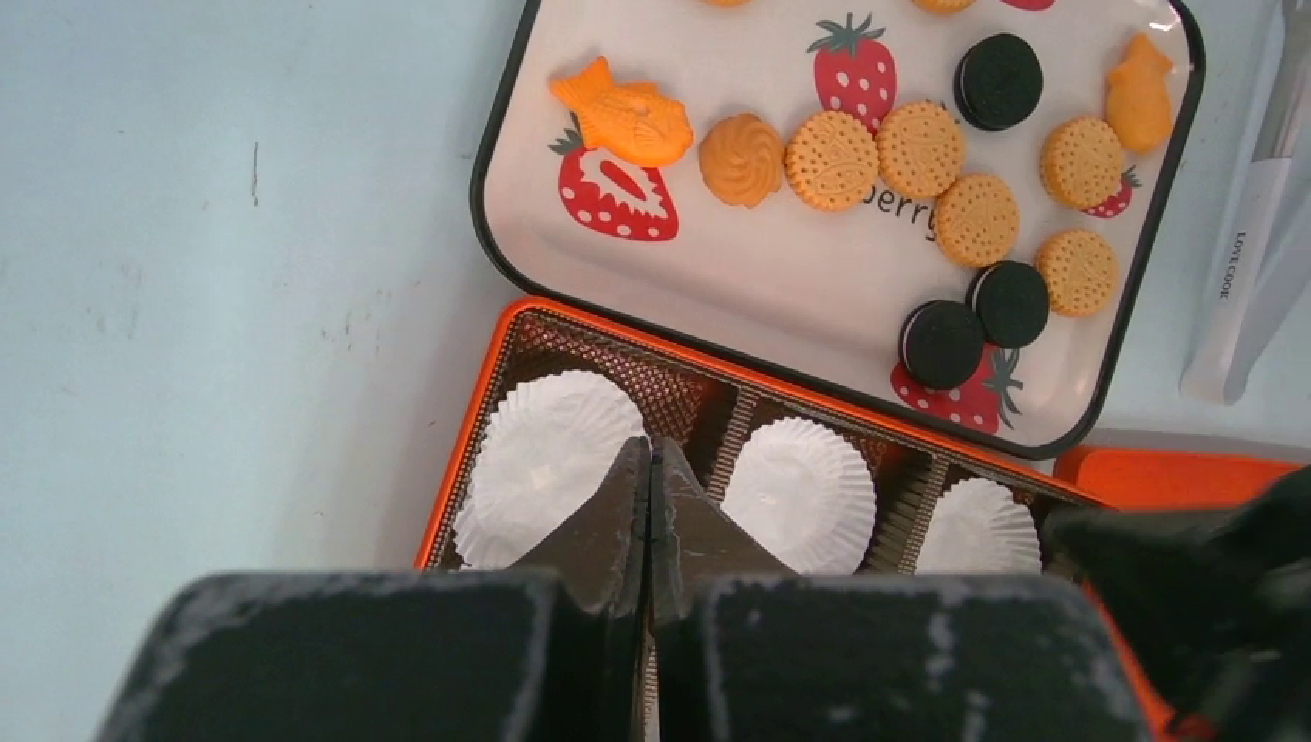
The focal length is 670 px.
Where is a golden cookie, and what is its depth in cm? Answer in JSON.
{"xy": [830, 163], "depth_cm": 32.1}
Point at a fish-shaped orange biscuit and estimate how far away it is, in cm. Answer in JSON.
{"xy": [634, 124], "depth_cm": 29.0}
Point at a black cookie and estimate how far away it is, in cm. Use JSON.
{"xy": [999, 73], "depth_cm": 33.8}
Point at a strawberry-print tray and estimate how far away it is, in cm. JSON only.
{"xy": [779, 285], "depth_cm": 32.8}
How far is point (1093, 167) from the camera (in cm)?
35.8
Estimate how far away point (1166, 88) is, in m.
0.371
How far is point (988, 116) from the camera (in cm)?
33.8
